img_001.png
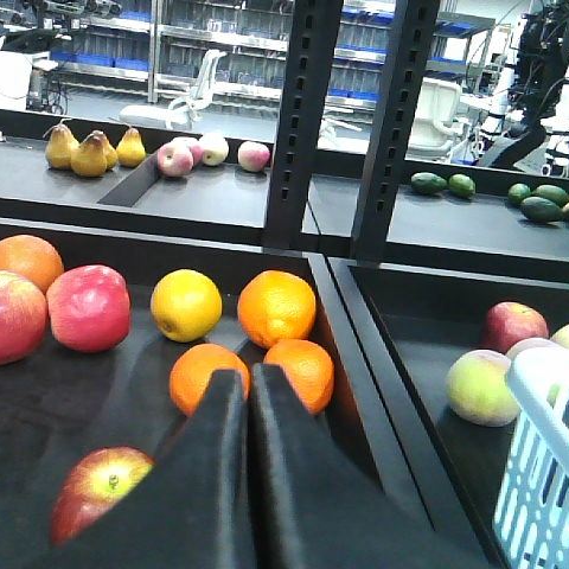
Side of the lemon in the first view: left.
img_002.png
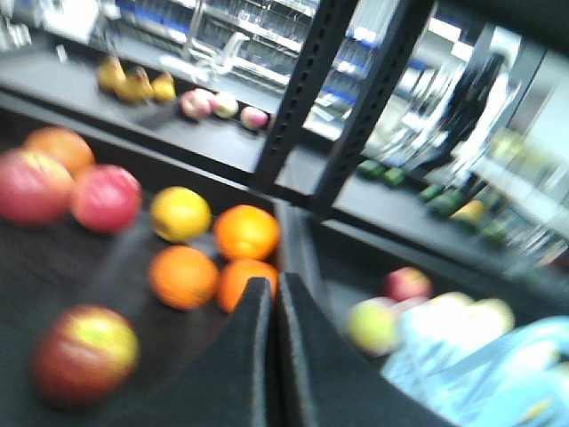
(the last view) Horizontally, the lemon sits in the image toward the left.
